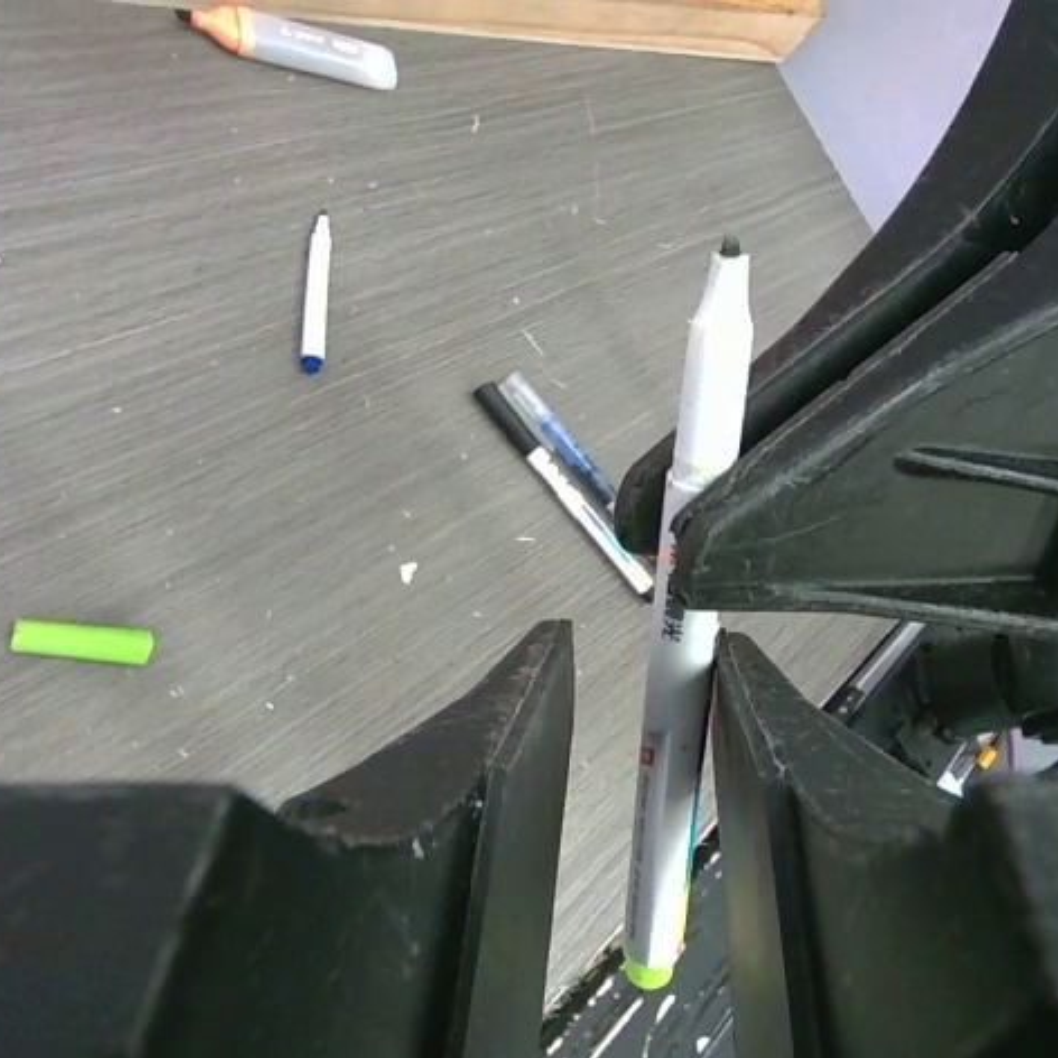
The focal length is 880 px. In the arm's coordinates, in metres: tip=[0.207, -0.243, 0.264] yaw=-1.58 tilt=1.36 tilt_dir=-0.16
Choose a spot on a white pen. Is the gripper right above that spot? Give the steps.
White pen: pixel (722, 330)
Going straight down, the gripper lands at: (637, 641)
Error right in the picture ≈ -0.023 m, ignoring height (the point only appears right of the landing spot because of the viewpoint)
Error up in the picture ≈ 0.022 m
Picture right, in the arm's axes = (cos(yaw), sin(yaw)) = (cos(-1.58), sin(-1.58)) = (-0.009, -1.000)
Picture up, in the arm's axes = (-sin(yaw), cos(yaw)) = (1.000, -0.009)
Move = error right * picture right + error up * picture up = -0.023 * (-0.009, -1.000) + 0.022 * (1.000, -0.009) = (0.022, 0.023) m
Goal = tip + move = (0.207, -0.243) + (0.022, 0.023) = (0.229, -0.220) m
Distance to move = sqrt(0.022^2 + 0.023^2) = 0.032 m
Lined up (within 0.02 m)? 0.032 >= 0.02, so no
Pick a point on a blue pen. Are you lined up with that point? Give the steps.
Blue pen: pixel (518, 391)
Going straight down, the gripper lands at: (637, 641)
Error right in the picture ≈ 0.083 m, ignoring height (the point only appears left of the landing spot because of the viewpoint)
Error up in the picture ≈ 0.212 m
Picture right, in the arm's axes = (cos(yaw), sin(yaw)) = (cos(-1.58), sin(-1.58)) = (-0.009, -1.000)
Picture up, in the arm's axes = (-sin(yaw), cos(yaw)) = (1.000, -0.009)
Move = error right * picture right + error up * picture up = 0.083 * (-0.009, -1.000) + 0.212 * (1.000, -0.009) = (0.211, -0.085) m
Goal = tip + move = (0.207, -0.243) + (0.211, -0.085) = (0.418, -0.328) m
Distance to move = sqrt(0.211^2 + (-0.085)^2) = 0.227 m
Lined up (within 0.02 m)? 0.227 >= 0.02, so no
